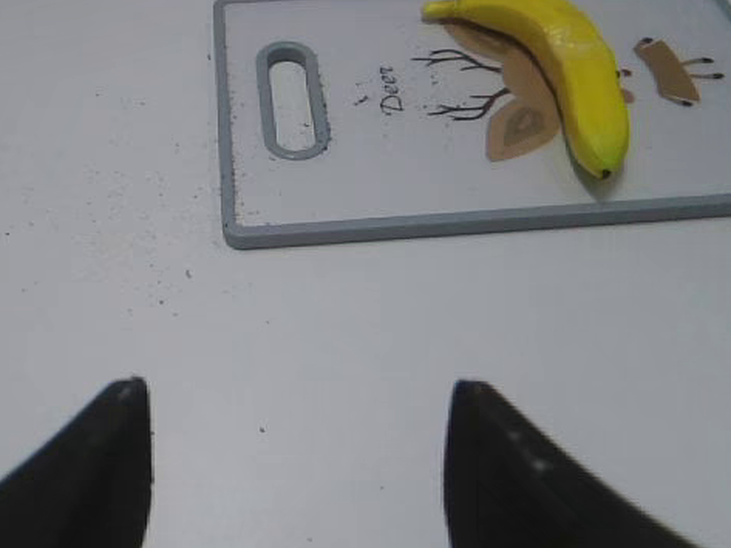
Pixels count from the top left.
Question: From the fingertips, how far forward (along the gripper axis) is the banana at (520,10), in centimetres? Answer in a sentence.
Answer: Moving straight along its axis, the tool tip reaches the level of the banana at (520,10) after 40.8 centimetres.

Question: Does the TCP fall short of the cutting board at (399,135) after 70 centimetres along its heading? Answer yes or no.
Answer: No

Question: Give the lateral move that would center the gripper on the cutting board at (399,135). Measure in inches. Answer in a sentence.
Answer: The lateral move that lines the hand up with the cutting board at (399,135) is 2.6 inches right.

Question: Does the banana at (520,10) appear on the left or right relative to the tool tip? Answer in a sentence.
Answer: The lateral correction needed for the banana at (520,10) is to the right.

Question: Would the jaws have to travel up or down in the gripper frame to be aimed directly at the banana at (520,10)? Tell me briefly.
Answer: Go up.

